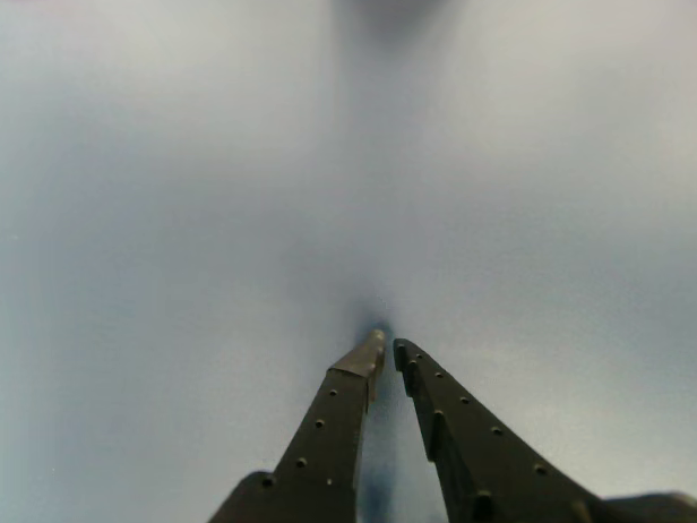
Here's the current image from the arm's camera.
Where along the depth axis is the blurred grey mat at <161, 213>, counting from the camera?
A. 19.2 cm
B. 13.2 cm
B
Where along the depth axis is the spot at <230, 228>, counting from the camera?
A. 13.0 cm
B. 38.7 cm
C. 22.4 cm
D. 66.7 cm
A
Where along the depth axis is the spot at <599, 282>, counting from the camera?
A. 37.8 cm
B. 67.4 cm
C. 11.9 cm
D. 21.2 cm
C
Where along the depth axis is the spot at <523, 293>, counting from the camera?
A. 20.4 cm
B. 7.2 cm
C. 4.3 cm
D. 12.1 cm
D
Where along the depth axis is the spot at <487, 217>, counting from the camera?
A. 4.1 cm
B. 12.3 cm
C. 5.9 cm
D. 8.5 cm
B
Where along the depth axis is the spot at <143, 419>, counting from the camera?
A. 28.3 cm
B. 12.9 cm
B
